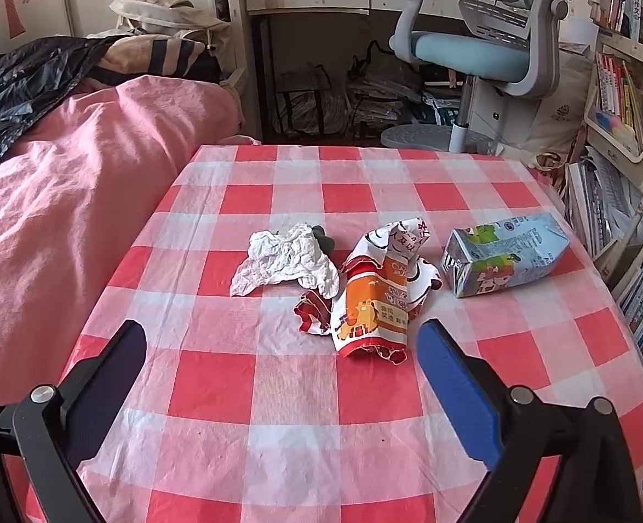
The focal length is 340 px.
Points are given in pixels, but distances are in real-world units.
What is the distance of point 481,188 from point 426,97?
3.894 feet

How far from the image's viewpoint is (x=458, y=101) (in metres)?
1.266

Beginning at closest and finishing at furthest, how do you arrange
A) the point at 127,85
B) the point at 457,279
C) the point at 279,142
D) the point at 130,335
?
the point at 130,335 → the point at 457,279 → the point at 127,85 → the point at 279,142

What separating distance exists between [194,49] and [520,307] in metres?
0.748

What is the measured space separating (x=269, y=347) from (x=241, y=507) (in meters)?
0.118

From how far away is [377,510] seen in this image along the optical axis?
0.157 metres

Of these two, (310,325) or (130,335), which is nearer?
(130,335)

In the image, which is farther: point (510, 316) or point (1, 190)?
point (1, 190)

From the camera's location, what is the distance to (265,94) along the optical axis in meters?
1.205

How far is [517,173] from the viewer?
0.416 m

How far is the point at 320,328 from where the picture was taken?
0.248 m

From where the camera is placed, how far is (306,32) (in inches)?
52.08

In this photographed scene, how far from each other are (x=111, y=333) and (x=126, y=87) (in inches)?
18.66

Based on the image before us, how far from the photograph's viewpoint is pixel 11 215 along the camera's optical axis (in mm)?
252

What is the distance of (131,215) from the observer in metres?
0.328

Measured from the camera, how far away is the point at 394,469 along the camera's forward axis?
0.177m

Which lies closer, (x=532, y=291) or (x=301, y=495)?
(x=301, y=495)

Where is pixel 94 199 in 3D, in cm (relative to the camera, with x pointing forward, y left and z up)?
(29.7, 24.1, 6.2)

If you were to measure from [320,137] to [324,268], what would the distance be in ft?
4.097

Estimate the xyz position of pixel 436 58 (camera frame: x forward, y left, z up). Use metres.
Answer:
(0.643, -0.280, 0.453)

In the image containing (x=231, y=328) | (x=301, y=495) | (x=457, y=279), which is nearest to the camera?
(x=301, y=495)

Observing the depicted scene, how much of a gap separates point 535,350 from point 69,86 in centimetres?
78.4

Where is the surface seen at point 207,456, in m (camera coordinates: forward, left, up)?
(0.176, 0.066, -0.123)
